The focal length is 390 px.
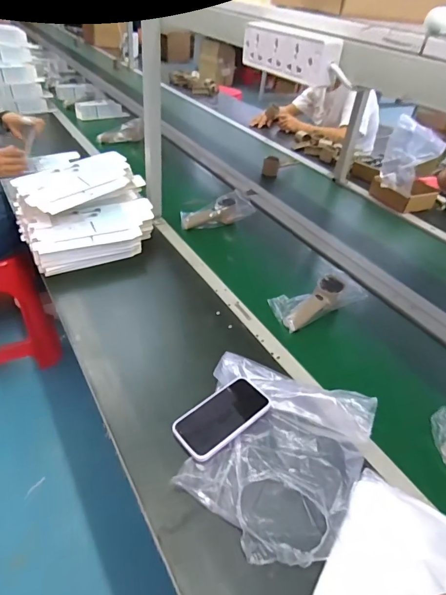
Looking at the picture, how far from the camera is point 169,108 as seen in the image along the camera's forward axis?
1.969 metres

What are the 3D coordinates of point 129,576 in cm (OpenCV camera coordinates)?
(-24.8, 74.0, 103.1)

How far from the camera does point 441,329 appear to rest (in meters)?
0.794

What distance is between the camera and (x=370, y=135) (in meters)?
1.785

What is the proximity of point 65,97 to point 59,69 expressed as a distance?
478mm

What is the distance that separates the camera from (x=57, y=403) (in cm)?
142.1

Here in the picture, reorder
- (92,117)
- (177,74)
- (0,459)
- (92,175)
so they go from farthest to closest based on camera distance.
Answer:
(177,74) > (92,117) > (0,459) > (92,175)

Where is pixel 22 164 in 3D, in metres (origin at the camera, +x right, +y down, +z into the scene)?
(-0.577, -0.381, 1.117)

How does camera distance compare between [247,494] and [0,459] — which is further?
[0,459]

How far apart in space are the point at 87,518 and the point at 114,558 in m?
0.146

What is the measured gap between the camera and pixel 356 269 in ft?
3.105

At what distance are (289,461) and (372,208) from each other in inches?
39.54

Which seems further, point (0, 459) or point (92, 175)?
point (0, 459)

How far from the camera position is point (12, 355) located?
57.66 inches

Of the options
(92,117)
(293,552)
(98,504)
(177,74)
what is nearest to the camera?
(293,552)

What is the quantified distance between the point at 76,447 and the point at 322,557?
105.4cm

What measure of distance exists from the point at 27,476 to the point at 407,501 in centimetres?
142.9

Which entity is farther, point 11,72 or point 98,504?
point 11,72

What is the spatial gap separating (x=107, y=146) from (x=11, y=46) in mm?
579

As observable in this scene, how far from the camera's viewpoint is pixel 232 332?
755 millimetres

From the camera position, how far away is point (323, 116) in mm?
1853

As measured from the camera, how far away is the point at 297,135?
160.2 centimetres

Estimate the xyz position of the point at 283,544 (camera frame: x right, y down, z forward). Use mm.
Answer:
(74, 299, 471)
